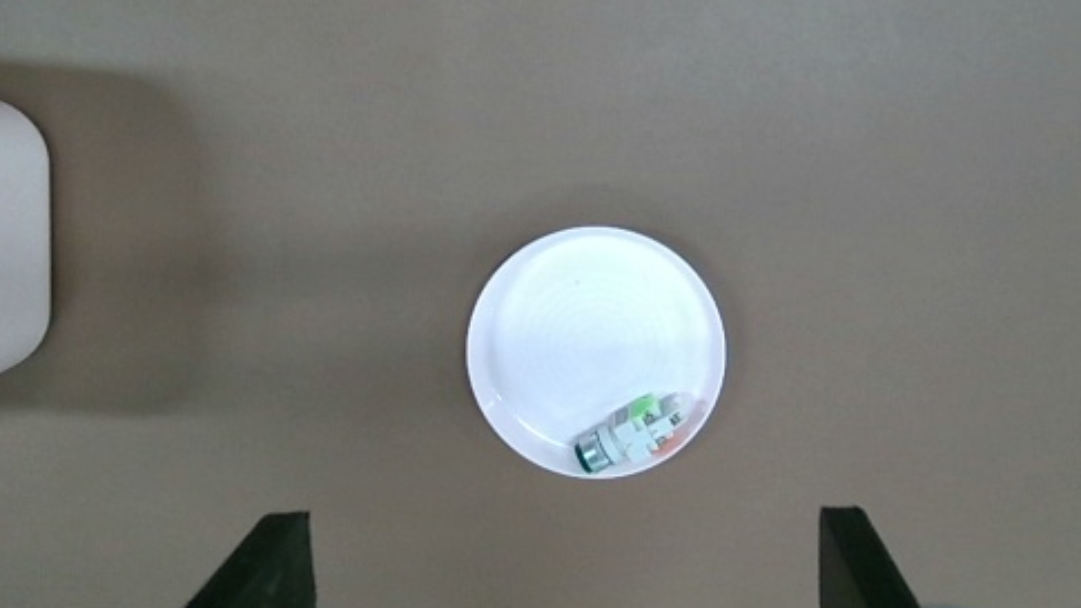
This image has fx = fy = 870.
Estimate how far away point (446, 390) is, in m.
0.64
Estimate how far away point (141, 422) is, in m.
0.65
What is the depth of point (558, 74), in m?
0.61
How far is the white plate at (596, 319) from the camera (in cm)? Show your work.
Actual size ~ 18.3 cm
Edges: (469, 352), (723, 352)
Size in pixels = 723 - 469 = 254 px
Distance from the camera = focal length * actual size / size in pixels = 870 * 18.3 / 254 = 62.7 cm
